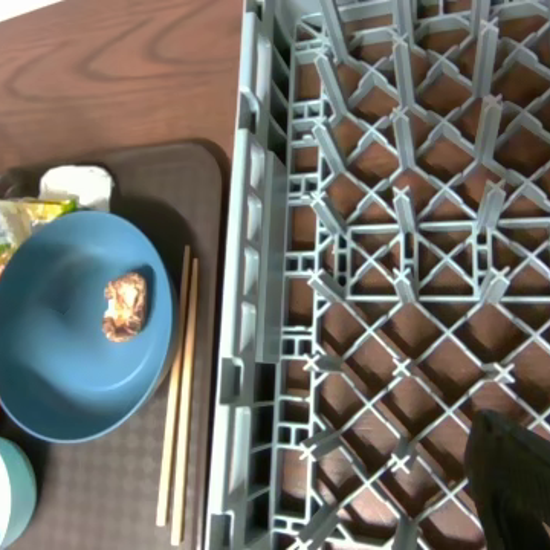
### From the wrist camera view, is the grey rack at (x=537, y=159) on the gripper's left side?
Nope

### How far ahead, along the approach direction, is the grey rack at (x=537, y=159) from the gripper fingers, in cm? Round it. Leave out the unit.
29

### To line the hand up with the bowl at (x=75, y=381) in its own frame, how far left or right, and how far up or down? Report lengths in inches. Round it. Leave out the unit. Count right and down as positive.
-6, 9

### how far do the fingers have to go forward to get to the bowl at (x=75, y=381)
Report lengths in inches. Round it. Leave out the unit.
12

